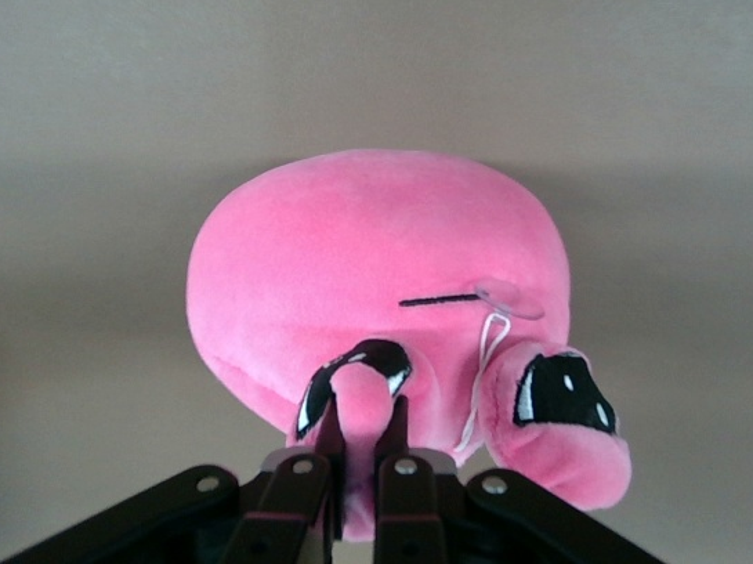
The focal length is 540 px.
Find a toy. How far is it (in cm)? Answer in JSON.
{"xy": [368, 277], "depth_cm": 23.5}
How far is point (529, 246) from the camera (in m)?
0.246
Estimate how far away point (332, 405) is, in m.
0.150
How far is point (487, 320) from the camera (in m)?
0.200
